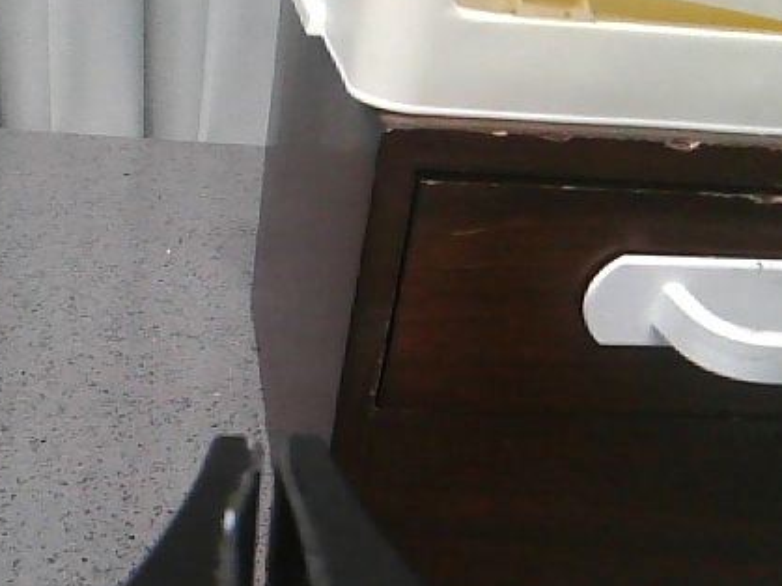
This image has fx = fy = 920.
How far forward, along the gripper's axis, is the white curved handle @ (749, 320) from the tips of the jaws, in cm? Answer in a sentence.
The forward offset of the white curved handle @ (749, 320) from the gripper's fingertips along the tool axis is 15.3 cm.
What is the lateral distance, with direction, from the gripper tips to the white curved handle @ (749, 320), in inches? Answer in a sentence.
Lining my fingers up with the white curved handle @ (749, 320) takes a sideways move of 5.7 in to the right.
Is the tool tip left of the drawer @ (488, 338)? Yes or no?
Yes
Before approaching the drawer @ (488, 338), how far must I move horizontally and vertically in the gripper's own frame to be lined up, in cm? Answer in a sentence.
The gripper should go 6.9 cm to the right and 5.5 cm down.
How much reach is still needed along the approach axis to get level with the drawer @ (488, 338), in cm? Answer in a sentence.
The drawer @ (488, 338) lies ahead of the gripper tips, along the gripper axis, by 15.6 cm.
